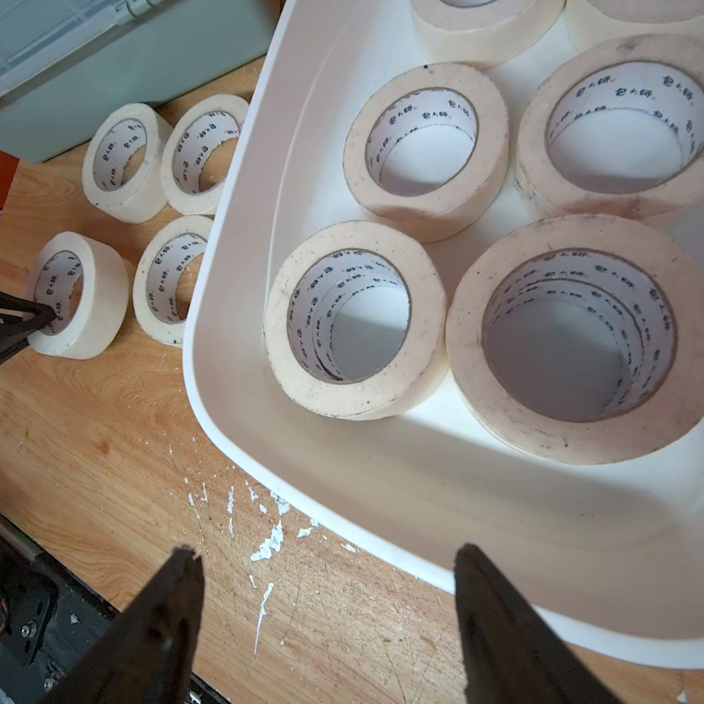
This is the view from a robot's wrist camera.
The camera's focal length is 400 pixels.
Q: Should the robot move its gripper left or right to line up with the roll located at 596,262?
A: right
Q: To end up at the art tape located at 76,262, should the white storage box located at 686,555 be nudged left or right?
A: left
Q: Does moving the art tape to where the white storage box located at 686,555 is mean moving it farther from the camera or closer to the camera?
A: closer
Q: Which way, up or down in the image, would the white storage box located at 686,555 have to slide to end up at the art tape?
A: up
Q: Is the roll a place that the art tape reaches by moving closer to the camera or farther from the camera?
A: closer
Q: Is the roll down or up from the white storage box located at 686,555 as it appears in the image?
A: up
